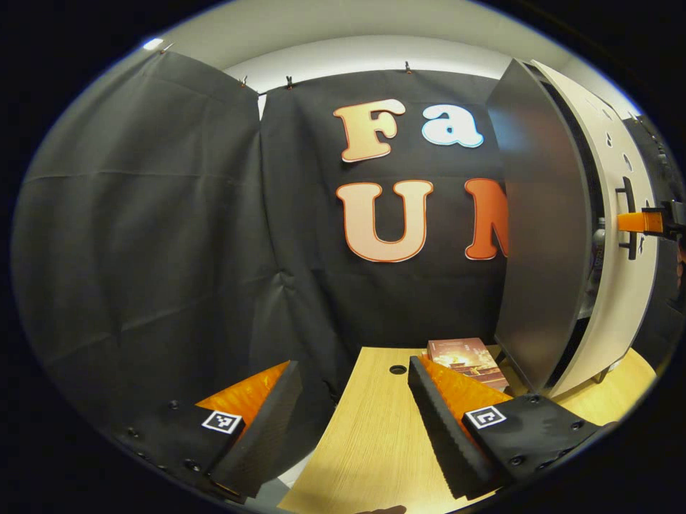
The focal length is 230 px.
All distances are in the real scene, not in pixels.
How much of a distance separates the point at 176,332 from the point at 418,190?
0.914 m

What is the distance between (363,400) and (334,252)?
619 millimetres

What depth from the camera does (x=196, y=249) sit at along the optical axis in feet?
1.836

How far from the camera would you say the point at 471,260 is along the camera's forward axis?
0.721 meters

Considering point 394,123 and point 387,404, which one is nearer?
point 387,404

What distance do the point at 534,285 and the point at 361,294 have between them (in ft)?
2.070

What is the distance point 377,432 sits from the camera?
379 millimetres

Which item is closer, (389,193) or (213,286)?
(213,286)

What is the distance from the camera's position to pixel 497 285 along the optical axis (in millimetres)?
697

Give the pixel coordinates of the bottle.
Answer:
(598,246)

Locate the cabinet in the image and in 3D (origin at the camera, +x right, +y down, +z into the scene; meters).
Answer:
(537, 235), at (0.440, -0.057, 0.379)

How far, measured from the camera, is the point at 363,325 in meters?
0.905

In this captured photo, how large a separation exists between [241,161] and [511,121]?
92.3 cm

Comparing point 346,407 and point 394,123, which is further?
point 394,123

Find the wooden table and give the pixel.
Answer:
(372, 435)

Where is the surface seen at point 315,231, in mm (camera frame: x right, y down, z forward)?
(-113, -118, 923)

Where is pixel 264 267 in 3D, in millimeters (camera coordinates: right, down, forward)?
(-297, 44, 830)

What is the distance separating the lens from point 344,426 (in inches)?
15.98

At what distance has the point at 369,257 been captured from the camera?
85.2cm

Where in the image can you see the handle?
[632, 244]

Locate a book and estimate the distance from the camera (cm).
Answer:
(465, 355), 51.8 cm

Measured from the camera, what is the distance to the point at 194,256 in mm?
547
